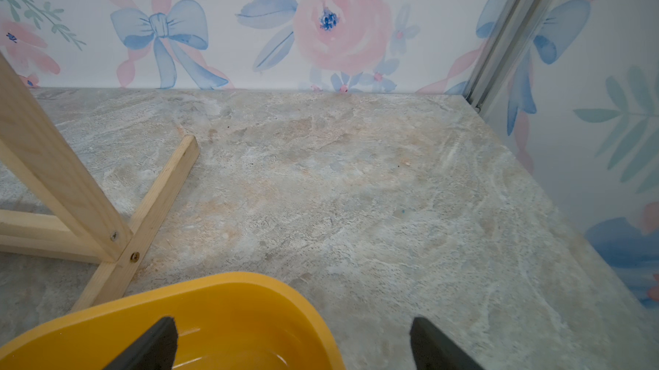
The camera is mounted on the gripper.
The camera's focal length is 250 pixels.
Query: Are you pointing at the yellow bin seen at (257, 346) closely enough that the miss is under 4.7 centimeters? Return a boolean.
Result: false
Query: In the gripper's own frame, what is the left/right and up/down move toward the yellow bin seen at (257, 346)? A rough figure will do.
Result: 3 centimeters left; 6 centimeters down
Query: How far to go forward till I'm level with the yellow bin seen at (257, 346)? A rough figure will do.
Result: about 4 centimeters
